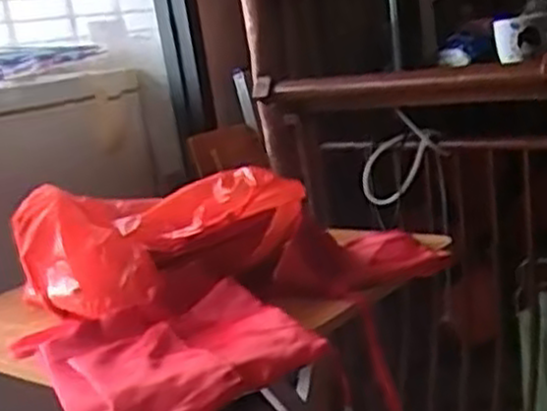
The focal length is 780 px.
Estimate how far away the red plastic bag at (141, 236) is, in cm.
107.3
